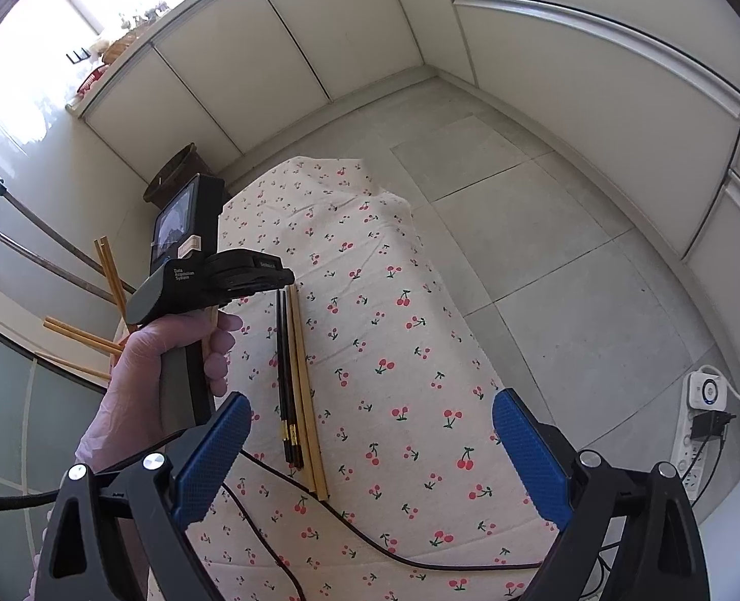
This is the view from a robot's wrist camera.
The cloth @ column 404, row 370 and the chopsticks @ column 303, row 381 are 99 millimetres apart.
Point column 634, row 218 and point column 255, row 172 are 1277 millimetres apart.
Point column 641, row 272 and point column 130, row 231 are 1442 millimetres apart.
